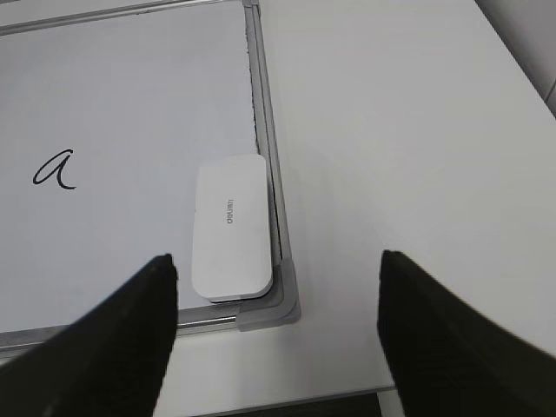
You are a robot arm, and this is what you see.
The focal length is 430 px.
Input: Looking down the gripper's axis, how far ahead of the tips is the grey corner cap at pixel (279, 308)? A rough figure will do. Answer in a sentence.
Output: Counting only the direction the gripper points, the grey corner cap at pixel (279, 308) is ahead of the jaw tips by 15 cm.
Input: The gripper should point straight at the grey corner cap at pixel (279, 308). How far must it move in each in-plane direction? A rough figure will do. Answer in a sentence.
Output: To face the grey corner cap at pixel (279, 308) head-on, the hand should translate 0 cm to the right and 14 cm down.
